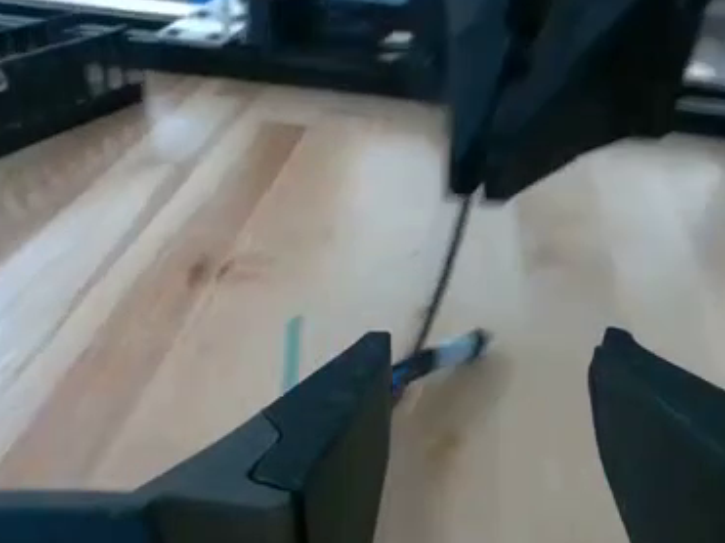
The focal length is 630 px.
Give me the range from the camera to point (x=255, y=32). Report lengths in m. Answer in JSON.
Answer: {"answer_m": 0.452}
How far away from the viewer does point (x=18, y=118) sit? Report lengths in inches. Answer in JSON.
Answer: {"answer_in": 14.1}
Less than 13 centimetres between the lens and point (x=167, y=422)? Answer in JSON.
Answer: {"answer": false}
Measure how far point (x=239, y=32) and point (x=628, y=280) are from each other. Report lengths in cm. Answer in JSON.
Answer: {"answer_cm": 33.9}
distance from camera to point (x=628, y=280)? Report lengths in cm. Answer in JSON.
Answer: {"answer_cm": 28.4}
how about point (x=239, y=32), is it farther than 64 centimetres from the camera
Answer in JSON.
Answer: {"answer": false}
